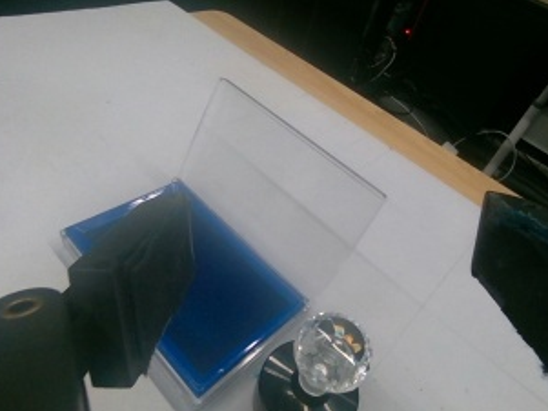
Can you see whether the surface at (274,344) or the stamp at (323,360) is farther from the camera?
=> the surface at (274,344)
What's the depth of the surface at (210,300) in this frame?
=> about 23.5 cm
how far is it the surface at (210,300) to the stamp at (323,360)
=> about 9.1 cm
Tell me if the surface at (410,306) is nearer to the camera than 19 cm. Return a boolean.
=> false
